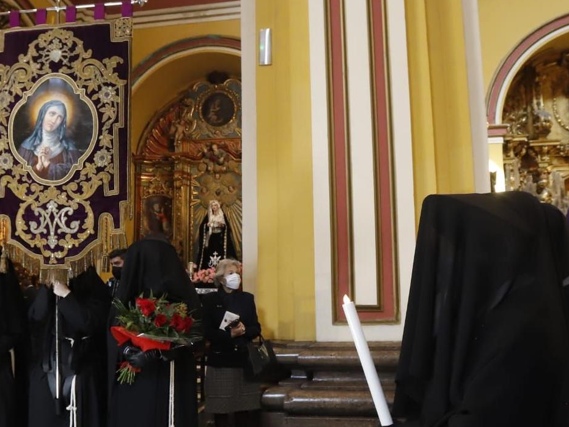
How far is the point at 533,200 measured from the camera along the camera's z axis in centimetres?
154

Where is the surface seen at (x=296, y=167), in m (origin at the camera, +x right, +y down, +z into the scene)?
(0.08, -0.34, 4.78)

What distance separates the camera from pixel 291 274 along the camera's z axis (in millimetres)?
4834

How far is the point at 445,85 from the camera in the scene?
5.14 m

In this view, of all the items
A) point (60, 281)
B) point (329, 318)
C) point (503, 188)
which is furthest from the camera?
point (503, 188)

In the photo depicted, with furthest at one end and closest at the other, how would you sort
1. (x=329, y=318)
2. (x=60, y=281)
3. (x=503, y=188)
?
(x=503, y=188), (x=329, y=318), (x=60, y=281)

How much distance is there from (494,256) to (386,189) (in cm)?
321

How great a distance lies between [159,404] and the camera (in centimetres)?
333

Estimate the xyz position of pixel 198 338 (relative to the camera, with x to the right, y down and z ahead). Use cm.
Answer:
(-47, 68, 340)

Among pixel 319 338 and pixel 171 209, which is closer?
pixel 319 338

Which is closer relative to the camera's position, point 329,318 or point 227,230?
point 329,318

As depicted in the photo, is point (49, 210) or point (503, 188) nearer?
point (49, 210)

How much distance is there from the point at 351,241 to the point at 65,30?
2440 mm

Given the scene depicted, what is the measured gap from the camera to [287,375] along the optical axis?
4.70 meters

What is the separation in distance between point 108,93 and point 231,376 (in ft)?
6.83

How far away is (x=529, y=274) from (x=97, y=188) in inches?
123

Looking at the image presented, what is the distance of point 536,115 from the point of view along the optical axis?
12.5 metres

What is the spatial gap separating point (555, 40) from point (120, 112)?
31.6ft

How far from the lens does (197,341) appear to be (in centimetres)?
340

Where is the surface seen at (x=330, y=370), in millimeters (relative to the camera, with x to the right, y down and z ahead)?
(307, 1060, 4265)

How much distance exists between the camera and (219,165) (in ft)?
41.1

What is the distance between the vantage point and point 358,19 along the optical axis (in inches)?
192

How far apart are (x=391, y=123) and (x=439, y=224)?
131 inches
